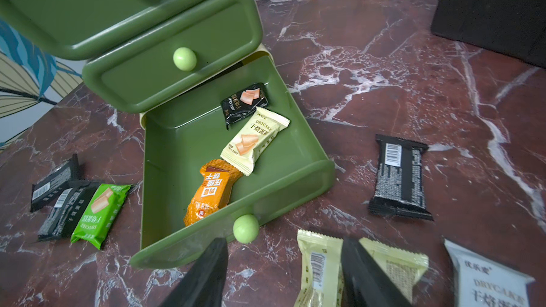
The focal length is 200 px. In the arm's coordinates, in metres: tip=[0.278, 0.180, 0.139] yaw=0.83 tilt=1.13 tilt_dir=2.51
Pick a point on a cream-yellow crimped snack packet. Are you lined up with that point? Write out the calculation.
Cream-yellow crimped snack packet: at (317, 269)
Where the gripper would land if lowered vertically: (309, 272)
Error right in the image ≈ 0.007 m
Error up in the image ≈ 0.001 m
Image right, in the arm's axes = (cos(yaw), sin(yaw)) = (cos(0.83), sin(0.83)) = (0.675, 0.738)
Image up, in the arm's axes = (-sin(yaw), cos(yaw)) = (-0.738, 0.675)
Move = error right × image right + error up × image up = 0.007 × (0.675, 0.738) + 0.001 × (-0.738, 0.675) = (0.004, 0.006) m
Goal = tip + move = (0.278, 0.180) + (0.004, 0.006) = (0.282, 0.186) m
Distance to move = √(0.004² + 0.006²) = 0.007 m
Lined up (within 0.02 m)? 0.007 < 0.02, so yes
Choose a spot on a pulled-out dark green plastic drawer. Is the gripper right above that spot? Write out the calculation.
Pulled-out dark green plastic drawer: at (173, 147)
Where the gripper would land if lowered vertically: (309, 272)
Error right in the image ≈ -0.196 m
Error up in the image ≈ 0.150 m
Image right, in the arm's axes = (cos(yaw), sin(yaw)) = (cos(0.83), sin(0.83)) = (0.675, 0.738)
Image up, in the arm's axes = (-sin(yaw), cos(yaw)) = (-0.738, 0.675)
Move = error right × image right + error up × image up = -0.196 × (0.675, 0.738) + 0.150 × (-0.738, 0.675) = (-0.243, -0.043) m
Goal = tip + move = (0.278, 0.180) + (-0.243, -0.043) = (0.035, 0.137) m
Distance to move = √((-0.243)² + (-0.043)²) = 0.247 m
Lined up (within 0.02 m)? 0.247 ≥ 0.02, so no
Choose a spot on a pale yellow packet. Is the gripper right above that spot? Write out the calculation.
Pale yellow packet: at (254, 141)
Where the gripper would land if lowered vertically: (309, 272)
Error right in the image ≈ -0.063 m
Error up in the image ≈ 0.134 m
Image right, in the arm's axes = (cos(yaw), sin(yaw)) = (cos(0.83), sin(0.83)) = (0.675, 0.738)
Image up, in the arm's axes = (-sin(yaw), cos(yaw)) = (-0.738, 0.675)
Move = error right × image right + error up × image up = -0.063 × (0.675, 0.738) + 0.134 × (-0.738, 0.675) = (-0.141, 0.044) m
Goal = tip + move = (0.278, 0.180) + (-0.141, 0.044) = (0.137, 0.224) m
Distance to move = √((-0.141)² + 0.044²) = 0.148 m
Lined up (within 0.02 m)? 0.148 ≥ 0.02, so no
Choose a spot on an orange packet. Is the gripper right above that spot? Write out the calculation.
Orange packet: at (210, 194)
Where the gripper would land if lowered vertically: (309, 272)
Error right in the image ≈ -0.107 m
Error up in the image ≈ 0.069 m
Image right, in the arm's axes = (cos(yaw), sin(yaw)) = (cos(0.83), sin(0.83)) = (0.675, 0.738)
Image up, in the arm's axes = (-sin(yaw), cos(yaw)) = (-0.738, 0.675)
Move = error right × image right + error up × image up = -0.107 × (0.675, 0.738) + 0.069 × (-0.738, 0.675) = (-0.123, -0.032) m
Goal = tip + move = (0.278, 0.180) + (-0.123, -0.032) = (0.155, 0.148) m
Distance to move = √((-0.123)² + (-0.032)²) = 0.127 m
Lined up (within 0.02 m)? 0.127 ≥ 0.02, so no
